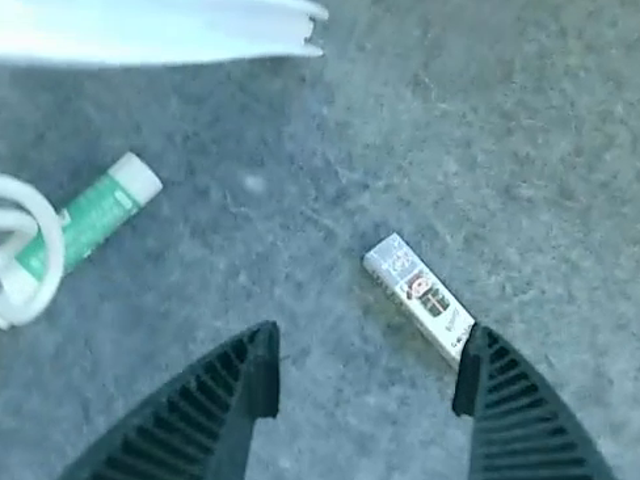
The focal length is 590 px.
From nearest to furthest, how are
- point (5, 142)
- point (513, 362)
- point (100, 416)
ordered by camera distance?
point (513, 362) < point (100, 416) < point (5, 142)

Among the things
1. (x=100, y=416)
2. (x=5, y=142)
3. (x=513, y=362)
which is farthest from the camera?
(x=5, y=142)

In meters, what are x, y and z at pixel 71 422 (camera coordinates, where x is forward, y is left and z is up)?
(0.217, 0.090, -0.066)

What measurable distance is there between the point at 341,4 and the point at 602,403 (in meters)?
0.207

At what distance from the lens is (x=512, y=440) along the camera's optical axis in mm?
91

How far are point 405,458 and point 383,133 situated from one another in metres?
0.134

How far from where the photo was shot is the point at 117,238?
23.9 cm

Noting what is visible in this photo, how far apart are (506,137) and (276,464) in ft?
0.551

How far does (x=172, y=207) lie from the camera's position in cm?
24.4

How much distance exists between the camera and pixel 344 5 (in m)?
0.279

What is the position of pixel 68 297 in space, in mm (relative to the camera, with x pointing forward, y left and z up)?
(231, 97, -22)

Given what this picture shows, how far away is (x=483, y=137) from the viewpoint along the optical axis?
0.262 metres

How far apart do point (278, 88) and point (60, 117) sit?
94 millimetres

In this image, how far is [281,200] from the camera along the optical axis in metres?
0.247

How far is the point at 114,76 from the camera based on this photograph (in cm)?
26.1

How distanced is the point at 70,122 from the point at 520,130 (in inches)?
7.75

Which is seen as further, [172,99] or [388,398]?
[172,99]

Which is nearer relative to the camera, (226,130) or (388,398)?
(388,398)

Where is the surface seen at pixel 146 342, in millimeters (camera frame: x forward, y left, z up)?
(227, 66, -39)

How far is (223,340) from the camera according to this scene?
22.9 cm

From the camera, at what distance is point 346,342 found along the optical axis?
0.231 metres

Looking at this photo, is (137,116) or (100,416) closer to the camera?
(100,416)

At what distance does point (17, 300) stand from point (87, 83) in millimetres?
104
